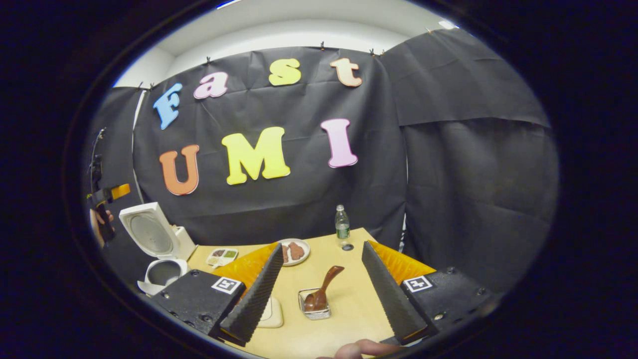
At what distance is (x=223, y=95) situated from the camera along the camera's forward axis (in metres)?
0.680

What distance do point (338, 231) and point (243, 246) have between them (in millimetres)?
518

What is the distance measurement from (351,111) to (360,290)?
0.997 metres

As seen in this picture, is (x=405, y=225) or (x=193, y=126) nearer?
(x=193, y=126)

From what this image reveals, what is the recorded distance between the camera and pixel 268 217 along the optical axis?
32.71 inches

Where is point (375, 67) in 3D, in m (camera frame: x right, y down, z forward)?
(0.406, -0.975, 0.831)

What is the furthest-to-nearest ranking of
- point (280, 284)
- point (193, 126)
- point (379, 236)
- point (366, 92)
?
1. point (379, 236)
2. point (366, 92)
3. point (193, 126)
4. point (280, 284)

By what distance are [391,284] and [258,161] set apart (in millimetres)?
855

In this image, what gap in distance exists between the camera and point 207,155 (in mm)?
720

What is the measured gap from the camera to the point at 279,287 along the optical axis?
441 mm

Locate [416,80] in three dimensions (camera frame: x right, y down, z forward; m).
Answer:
(0.571, -0.693, 0.622)

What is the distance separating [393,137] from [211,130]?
1.112 m

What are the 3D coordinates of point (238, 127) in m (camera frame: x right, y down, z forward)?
(-0.464, -0.352, 0.755)

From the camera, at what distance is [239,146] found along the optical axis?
77.6cm

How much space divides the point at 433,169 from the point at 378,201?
0.415 meters

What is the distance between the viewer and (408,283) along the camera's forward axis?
62 mm

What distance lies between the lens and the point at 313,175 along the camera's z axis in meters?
0.863

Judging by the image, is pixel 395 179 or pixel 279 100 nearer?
pixel 279 100

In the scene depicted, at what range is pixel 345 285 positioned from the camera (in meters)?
0.430

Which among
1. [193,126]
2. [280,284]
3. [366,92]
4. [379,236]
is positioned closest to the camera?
[280,284]

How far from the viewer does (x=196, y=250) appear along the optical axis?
625 millimetres

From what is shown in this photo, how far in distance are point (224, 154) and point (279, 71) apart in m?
0.685

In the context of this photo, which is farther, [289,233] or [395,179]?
[395,179]
